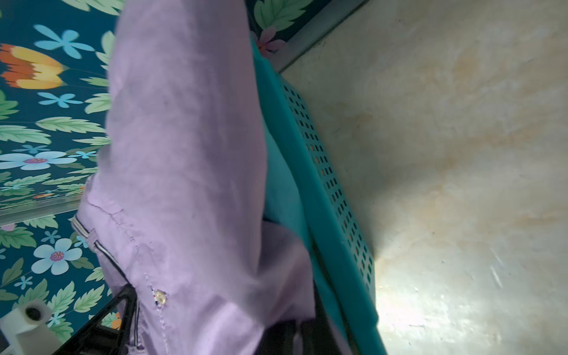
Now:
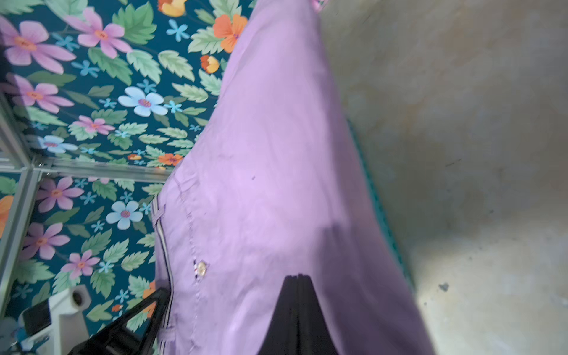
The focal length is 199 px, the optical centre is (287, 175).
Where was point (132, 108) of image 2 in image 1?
[17, 168]
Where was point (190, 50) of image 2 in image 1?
[89, 111]
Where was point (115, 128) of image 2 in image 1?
[0, 185]
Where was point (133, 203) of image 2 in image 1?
[63, 241]
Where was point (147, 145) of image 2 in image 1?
[59, 185]
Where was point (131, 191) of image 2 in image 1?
[55, 227]
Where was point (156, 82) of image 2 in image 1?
[46, 143]
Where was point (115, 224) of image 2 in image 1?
[48, 272]
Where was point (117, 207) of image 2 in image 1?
[41, 252]
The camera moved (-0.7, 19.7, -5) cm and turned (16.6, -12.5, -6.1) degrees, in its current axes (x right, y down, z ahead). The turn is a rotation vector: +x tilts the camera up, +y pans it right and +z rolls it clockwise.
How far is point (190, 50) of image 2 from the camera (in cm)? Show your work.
Match in image 1: (89, 111)
Lens distortion: small, but non-square pixels can throw off triangulation
Estimated depth ≈ 36.1 cm
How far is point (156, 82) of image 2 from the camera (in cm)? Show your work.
Match in image 1: (46, 143)
Lens distortion: small, but non-square pixels can throw off triangulation
Estimated depth ≈ 40.8 cm
